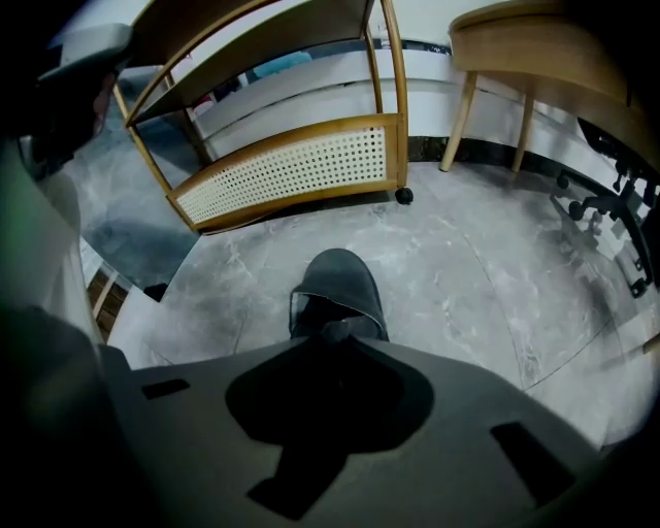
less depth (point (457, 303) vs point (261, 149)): point (457, 303)
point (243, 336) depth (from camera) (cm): 22.1
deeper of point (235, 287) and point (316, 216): point (316, 216)
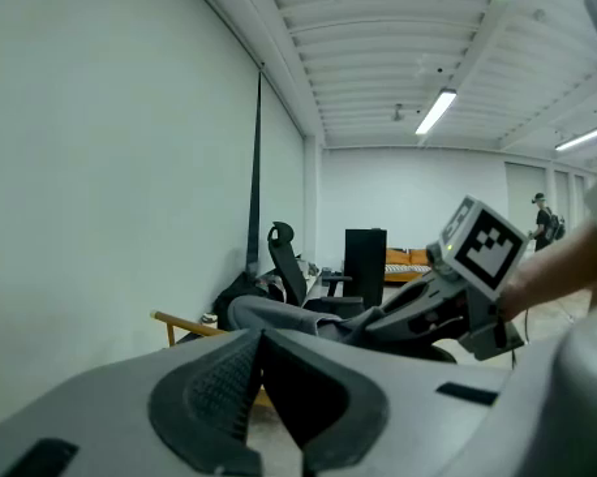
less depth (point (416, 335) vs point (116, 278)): point (416, 335)
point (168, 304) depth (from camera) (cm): 75.1
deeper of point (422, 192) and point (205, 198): point (422, 192)
